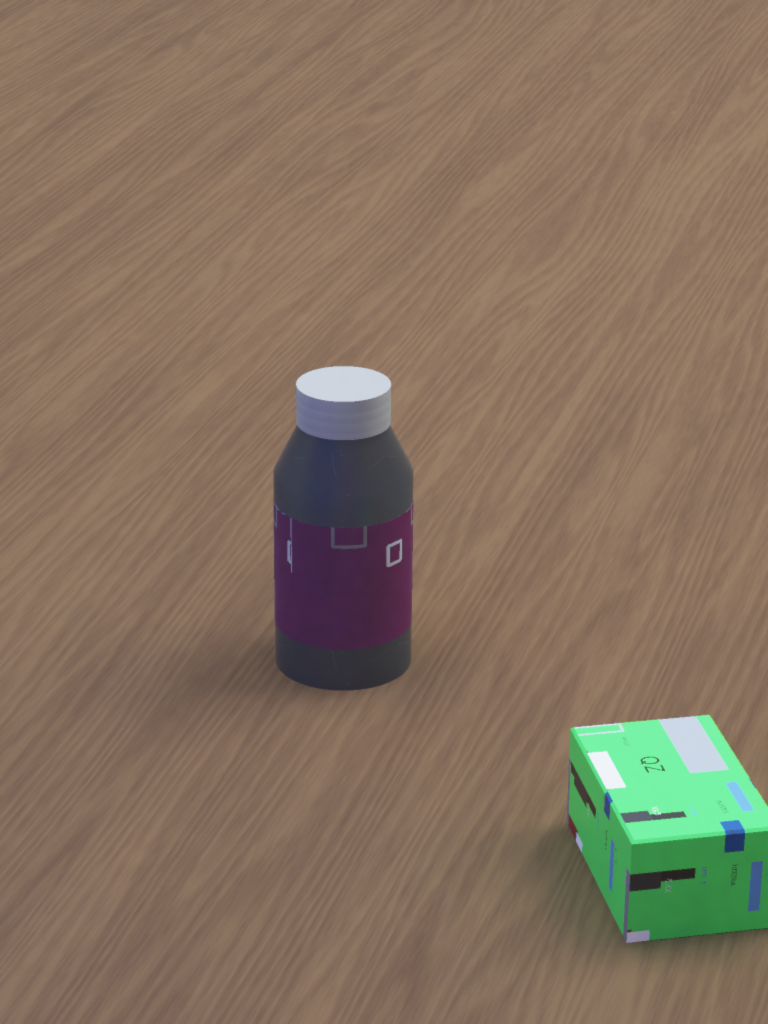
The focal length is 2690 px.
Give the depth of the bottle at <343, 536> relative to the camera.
~84.7 centimeters

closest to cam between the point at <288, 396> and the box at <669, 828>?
the box at <669, 828>

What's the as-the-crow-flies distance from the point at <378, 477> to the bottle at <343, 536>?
~2.2 centimeters

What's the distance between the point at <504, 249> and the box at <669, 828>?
~57.7 centimeters

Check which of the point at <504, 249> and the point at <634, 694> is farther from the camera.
the point at <504, 249>

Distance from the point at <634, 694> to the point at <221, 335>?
~35.6 centimeters

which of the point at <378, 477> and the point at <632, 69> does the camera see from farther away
the point at <632, 69>

